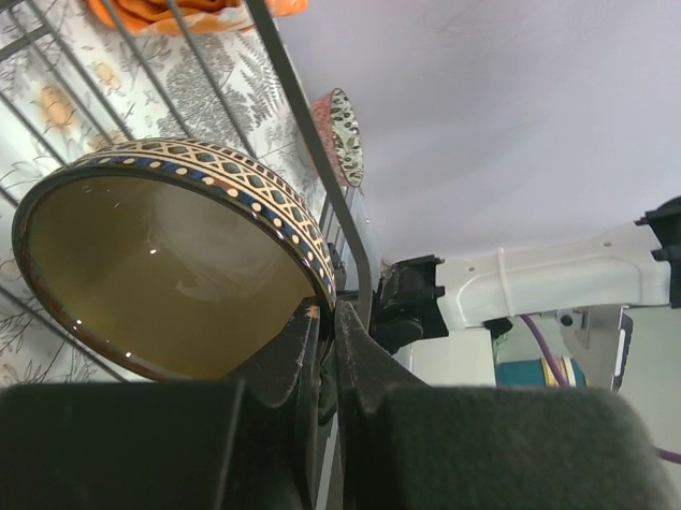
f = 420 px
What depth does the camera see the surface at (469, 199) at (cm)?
Roughly 71.4 centimeters.
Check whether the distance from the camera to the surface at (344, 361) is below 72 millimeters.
No.
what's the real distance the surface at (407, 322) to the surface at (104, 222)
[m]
Roughly 0.329 meters.
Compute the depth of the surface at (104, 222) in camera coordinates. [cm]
Roughly 15.1 centimeters.
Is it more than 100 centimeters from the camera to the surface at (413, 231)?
No.
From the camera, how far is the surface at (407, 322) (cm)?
Roughly 43.1 centimeters.
